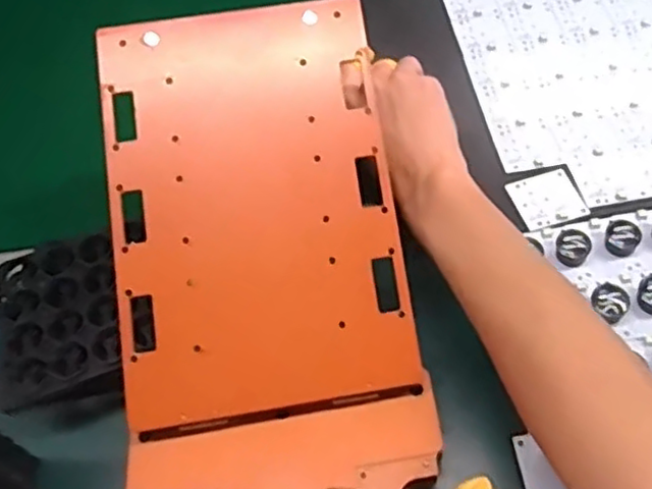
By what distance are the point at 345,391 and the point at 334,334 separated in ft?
0.102

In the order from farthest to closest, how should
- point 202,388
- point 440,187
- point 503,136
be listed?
point 503,136
point 440,187
point 202,388

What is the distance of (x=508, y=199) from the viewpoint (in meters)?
0.488

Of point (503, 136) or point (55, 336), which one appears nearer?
point (55, 336)

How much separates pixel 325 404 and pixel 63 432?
165mm

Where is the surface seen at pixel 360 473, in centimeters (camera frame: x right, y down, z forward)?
(1.9, 12.0, 37.9)

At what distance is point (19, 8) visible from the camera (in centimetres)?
77.7

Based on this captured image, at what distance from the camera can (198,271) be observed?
0.393m

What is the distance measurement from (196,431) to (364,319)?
109 millimetres

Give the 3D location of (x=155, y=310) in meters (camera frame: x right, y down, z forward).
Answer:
(-0.093, 0.035, 0.392)

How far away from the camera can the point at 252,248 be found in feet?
1.292

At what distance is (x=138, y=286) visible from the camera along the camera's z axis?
1.297 feet

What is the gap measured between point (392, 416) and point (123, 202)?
19.4cm

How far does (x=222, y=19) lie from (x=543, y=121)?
265 mm

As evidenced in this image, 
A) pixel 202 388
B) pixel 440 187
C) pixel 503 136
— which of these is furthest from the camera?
pixel 503 136

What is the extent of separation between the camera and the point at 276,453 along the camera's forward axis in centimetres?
39.2

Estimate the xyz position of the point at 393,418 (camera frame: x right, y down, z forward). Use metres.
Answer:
(0.038, 0.095, 0.391)

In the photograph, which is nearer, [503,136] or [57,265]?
[57,265]

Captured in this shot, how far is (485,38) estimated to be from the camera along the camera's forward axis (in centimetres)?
57.7

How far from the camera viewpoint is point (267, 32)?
0.411m

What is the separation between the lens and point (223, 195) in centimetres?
39.9
